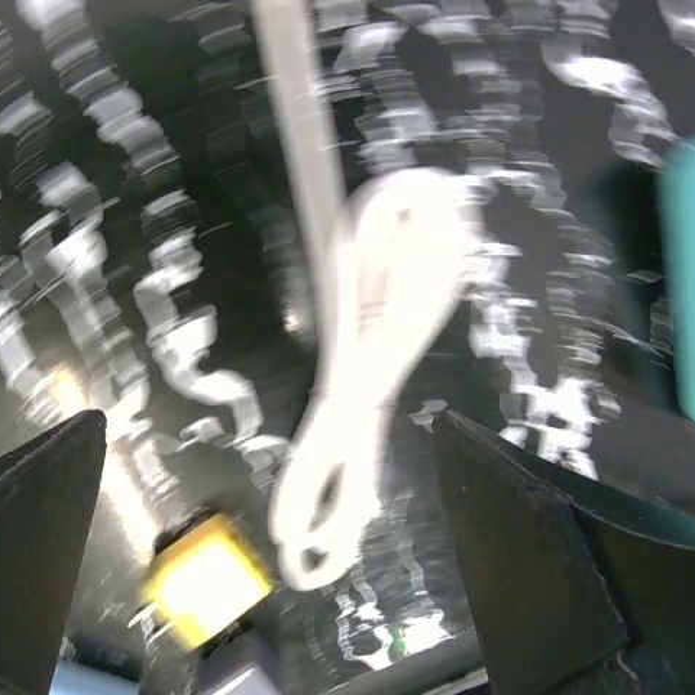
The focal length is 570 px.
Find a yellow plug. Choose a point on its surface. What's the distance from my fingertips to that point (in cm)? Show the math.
Where the fingertips would meet: pixel (266, 427), depth ≈ 14.9 cm
Yellow plug: pixel (203, 581), depth ≈ 25.3 cm
Forward = object depth - fingertip depth = 25.3 - 14.9 = 10.4 cm
Right of the fingertips ≈ -3.0 cm
Down from the fingertips ≈ 8.3 cm
Distance = sqrt(forward^2 + right^2 + down^2) = sqrt(10.4^2 + (-3.0)^2 + 8.3^2) = 13.6 cm
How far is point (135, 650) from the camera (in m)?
0.287
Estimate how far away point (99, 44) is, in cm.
23.9
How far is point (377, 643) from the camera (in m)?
0.293
